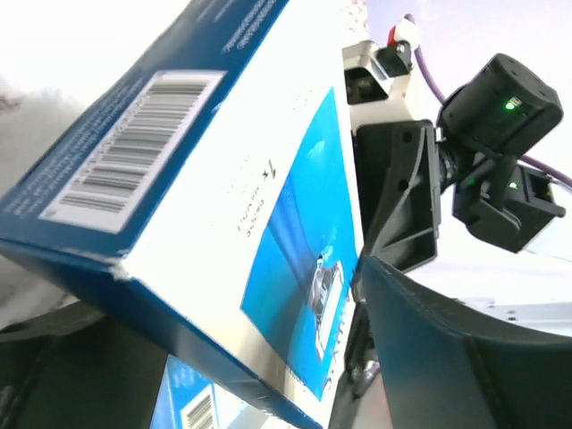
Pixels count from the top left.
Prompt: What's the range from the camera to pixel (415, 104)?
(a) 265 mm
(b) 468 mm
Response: a

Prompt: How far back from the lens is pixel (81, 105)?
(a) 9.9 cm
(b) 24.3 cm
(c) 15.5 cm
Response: c

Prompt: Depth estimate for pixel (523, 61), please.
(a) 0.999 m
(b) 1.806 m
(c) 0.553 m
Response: c

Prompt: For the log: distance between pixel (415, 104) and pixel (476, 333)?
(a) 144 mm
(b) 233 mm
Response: b

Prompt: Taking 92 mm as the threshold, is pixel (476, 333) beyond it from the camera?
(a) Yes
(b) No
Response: b

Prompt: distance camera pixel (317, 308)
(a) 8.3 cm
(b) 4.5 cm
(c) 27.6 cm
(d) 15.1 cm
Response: d

